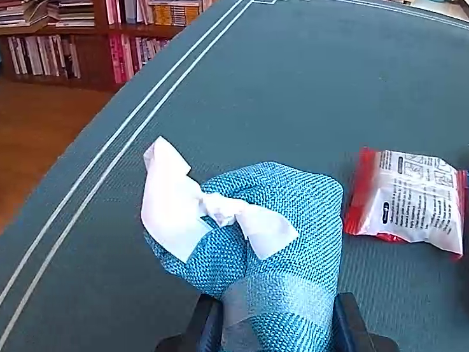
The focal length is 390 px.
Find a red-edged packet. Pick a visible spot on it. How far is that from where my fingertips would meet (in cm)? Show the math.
Where the fingertips would meet: pixel (280, 304), depth: about 13.1 cm
Red-edged packet: pixel (406, 198), depth: about 19.5 cm
Ahead = object depth - fingertip depth = 19.5 - 13.1 = 6.4 cm
Right of the fingertips: about 6.5 cm
Down from the fingertips: about -3.7 cm
Distance = sqrt(ahead^2 + right^2 + down^2) = sqrt(6.4^2 + 6.5^2 + (-3.7)^2) = 9.8 cm
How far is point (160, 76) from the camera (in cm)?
31.2
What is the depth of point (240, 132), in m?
0.263
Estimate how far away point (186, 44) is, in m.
0.356
